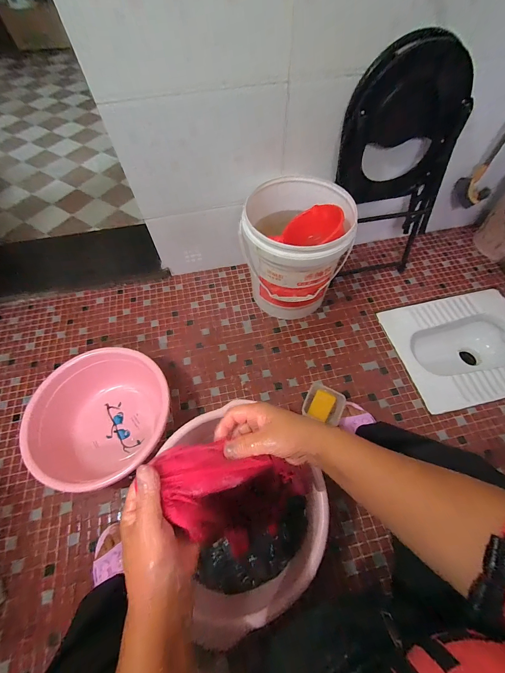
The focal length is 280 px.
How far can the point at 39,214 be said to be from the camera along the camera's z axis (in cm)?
121.2

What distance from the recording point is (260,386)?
0.88m

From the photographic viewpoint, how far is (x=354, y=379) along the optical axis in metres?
0.86

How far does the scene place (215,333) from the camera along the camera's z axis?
0.96 meters

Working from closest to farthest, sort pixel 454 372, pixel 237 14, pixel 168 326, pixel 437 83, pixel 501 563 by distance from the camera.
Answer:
1. pixel 501 563
2. pixel 237 14
3. pixel 437 83
4. pixel 168 326
5. pixel 454 372

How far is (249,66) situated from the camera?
62.2 cm

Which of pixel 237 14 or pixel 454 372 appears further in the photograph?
pixel 454 372

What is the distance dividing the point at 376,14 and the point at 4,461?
55.45 inches

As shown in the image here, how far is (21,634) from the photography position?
1.911ft

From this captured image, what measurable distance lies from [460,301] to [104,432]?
128.7 cm

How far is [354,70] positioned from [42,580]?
1.39m

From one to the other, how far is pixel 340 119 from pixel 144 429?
101.1 centimetres

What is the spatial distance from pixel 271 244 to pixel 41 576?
0.96 meters

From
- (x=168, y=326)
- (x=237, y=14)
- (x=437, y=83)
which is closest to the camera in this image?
(x=237, y=14)

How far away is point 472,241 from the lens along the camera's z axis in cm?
111.8

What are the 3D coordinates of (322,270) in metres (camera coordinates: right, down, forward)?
(0.200, -0.189, 0.801)

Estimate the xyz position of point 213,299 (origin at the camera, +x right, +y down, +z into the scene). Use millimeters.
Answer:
(-146, -138, 1043)

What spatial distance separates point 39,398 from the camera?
2.315 ft

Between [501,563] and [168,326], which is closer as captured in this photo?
[501,563]

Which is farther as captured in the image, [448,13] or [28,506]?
[28,506]

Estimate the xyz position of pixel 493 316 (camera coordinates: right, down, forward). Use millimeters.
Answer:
(862, -72, 997)

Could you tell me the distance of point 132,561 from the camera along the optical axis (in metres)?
0.26

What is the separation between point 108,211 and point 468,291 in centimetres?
147.9
